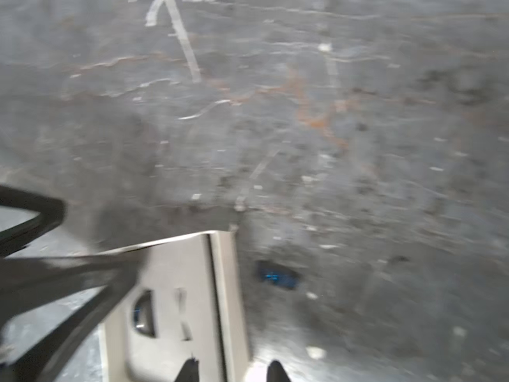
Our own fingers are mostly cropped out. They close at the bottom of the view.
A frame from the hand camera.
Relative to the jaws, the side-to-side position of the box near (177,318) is 0.028 meters left.
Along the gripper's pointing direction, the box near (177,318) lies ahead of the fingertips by 0.029 meters.
